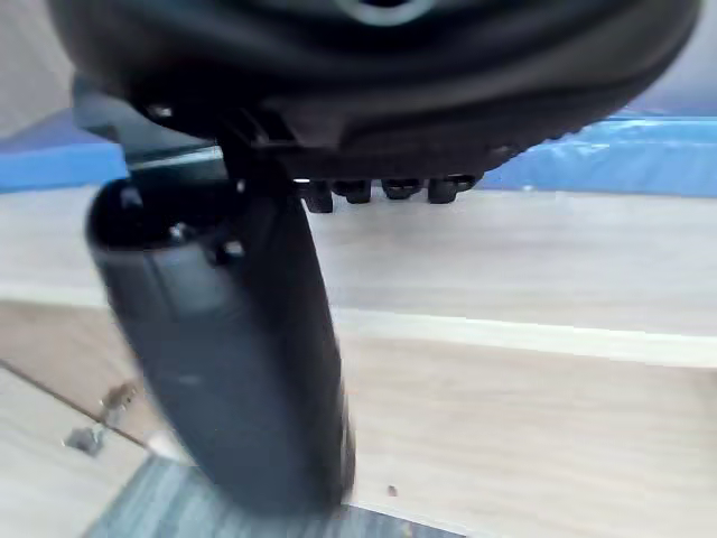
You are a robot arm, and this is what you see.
The point at <406, 270> further away than the point at <288, 296>? (yes/no)
Yes
Answer this for the image: the point at <312, 450> closer to the camera than the point at <689, 319>? (yes/no)
Yes
The point at <275, 489> and the point at <638, 154>: how much farther off is the second one in inches? Answer in a sentence.
Depth-wise, the point at <638, 154> exceeds the point at <275, 489> by 3.1 inches.
How far is the point at <312, 450> located from the point at <473, 317> in inches? Answer in a sentence.
From the point at <312, 450> to the point at <473, 317> it is 3.6 inches.
How far is the point at <275, 489> from the point at <638, 154> in inches? Answer in a sentence.
The 3D distance between the point at <275, 489> and the point at <638, 154> comes to 7.4 inches.
How much distance lies between the point at <288, 296> and the point at <689, 319>, point to point in inches? Answer in a sentence.
The 3D distance between the point at <288, 296> and the point at <689, 319> comes to 5.7 inches.
At what distance from the camera does the point at <473, 317> appear in inches? Answer in a sentence.
The z-distance from the camera to the point at <473, 317> is 5.5 inches.
